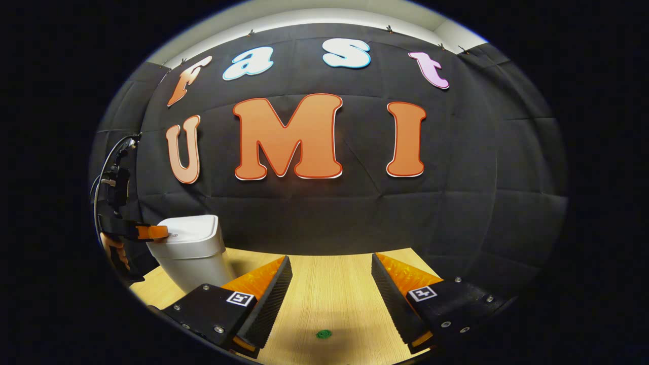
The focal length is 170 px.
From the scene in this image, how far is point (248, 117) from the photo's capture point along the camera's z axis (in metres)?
0.481

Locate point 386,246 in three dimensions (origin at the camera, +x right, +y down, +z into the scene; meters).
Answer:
(0.256, 0.282, 0.609)

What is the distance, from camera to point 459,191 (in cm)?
56.2

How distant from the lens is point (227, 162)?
52.2cm

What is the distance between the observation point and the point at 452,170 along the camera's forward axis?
544 millimetres

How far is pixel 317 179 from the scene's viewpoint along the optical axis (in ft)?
1.770

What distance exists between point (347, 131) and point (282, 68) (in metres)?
0.388

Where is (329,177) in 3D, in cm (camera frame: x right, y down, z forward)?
(1.4, -3.4, 53.7)

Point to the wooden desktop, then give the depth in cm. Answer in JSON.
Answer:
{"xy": [329, 294], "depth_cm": 37.5}

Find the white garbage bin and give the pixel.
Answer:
(190, 253)

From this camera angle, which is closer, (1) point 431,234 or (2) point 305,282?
(2) point 305,282

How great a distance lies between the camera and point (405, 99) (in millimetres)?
483

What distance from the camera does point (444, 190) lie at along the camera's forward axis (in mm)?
562

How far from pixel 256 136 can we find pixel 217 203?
1.084 ft

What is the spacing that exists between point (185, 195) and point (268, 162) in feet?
1.390

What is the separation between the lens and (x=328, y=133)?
0.504 meters

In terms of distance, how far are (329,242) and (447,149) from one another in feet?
2.152
